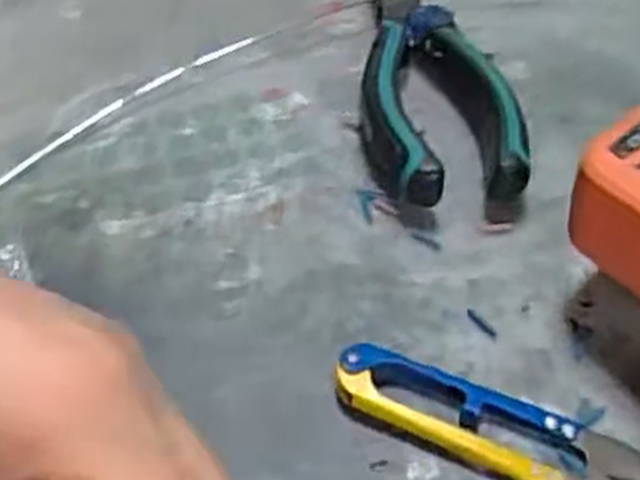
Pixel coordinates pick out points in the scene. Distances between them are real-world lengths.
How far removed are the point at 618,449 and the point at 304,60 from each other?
0.631 ft

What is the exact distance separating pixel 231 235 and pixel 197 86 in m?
0.077

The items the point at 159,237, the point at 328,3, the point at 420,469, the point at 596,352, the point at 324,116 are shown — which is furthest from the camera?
the point at 328,3

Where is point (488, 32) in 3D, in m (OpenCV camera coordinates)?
(0.069, -0.085, 0.388)

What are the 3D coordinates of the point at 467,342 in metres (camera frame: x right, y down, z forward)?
(0.044, 0.031, 0.287)

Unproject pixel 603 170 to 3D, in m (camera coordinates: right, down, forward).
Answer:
(0.077, -0.019, 0.256)

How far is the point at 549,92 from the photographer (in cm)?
36.7

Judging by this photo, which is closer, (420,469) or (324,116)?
(420,469)

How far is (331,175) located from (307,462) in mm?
109

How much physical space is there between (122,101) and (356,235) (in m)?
0.104

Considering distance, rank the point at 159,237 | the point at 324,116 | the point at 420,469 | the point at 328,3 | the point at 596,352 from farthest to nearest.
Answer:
1. the point at 328,3
2. the point at 324,116
3. the point at 159,237
4. the point at 596,352
5. the point at 420,469

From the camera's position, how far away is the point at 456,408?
26.4cm

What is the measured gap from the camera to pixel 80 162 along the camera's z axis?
33.4 centimetres

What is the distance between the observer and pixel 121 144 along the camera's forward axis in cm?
34.2

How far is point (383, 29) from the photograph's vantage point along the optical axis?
0.367 meters

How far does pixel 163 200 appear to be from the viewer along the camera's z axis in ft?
1.060

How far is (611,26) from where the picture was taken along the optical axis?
0.394 meters

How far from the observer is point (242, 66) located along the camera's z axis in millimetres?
371

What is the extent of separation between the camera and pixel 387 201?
0.321 m

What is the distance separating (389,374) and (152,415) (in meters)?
0.095

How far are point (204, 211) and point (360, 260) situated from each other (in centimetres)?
5.5

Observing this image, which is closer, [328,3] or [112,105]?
[112,105]

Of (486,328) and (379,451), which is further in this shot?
(486,328)
